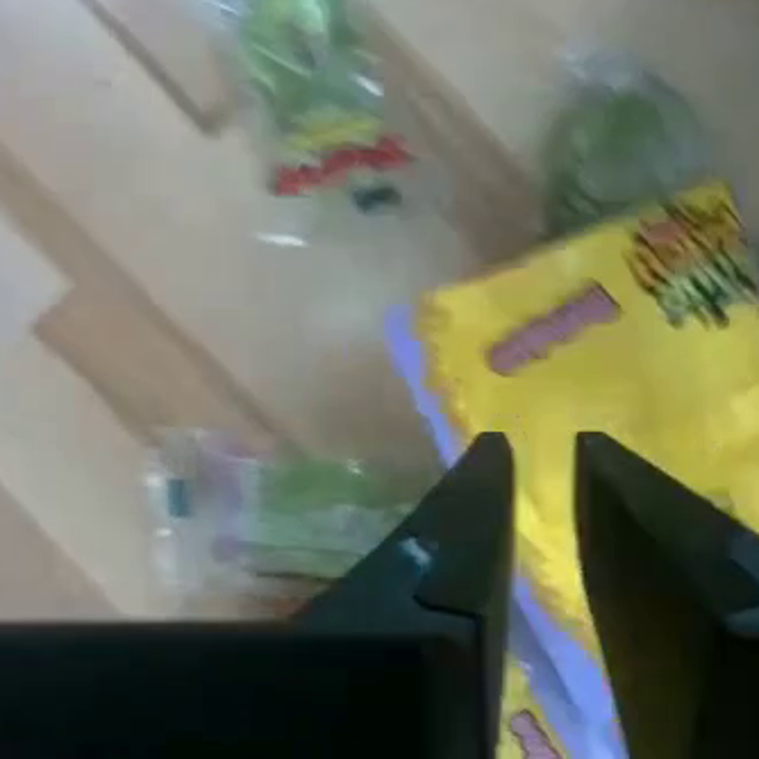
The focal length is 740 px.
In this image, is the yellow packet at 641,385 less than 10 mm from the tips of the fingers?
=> Nope
